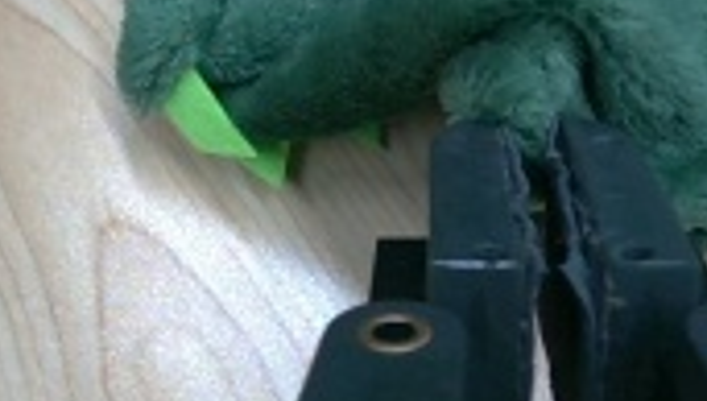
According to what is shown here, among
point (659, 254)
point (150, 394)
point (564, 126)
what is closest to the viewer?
point (659, 254)

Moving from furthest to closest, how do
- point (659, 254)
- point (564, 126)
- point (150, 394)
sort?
point (150, 394), point (564, 126), point (659, 254)

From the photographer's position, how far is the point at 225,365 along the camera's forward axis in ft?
0.469

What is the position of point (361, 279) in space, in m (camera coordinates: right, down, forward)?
(0.002, 0.013, 0.150)

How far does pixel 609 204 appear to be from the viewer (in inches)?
3.25

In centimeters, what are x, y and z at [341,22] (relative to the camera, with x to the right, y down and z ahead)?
(-0.1, -2.5, 12.5)

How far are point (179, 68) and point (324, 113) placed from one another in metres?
0.024

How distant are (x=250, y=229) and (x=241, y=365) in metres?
0.023

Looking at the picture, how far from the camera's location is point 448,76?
11.4 centimetres

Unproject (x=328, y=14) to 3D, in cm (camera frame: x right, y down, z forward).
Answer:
(-0.3, -2.9, 13.8)

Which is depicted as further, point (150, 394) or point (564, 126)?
point (150, 394)

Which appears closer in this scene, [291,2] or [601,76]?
[601,76]

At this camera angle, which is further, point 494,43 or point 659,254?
point 494,43

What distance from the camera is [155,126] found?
160 millimetres

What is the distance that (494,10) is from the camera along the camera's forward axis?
9.9cm

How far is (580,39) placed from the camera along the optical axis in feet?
0.338

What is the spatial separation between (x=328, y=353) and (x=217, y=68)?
84mm

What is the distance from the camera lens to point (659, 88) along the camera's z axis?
0.118 m

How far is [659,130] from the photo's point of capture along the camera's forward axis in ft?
0.398

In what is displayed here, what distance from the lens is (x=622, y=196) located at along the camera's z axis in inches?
3.30

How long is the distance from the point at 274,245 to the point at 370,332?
0.081 meters
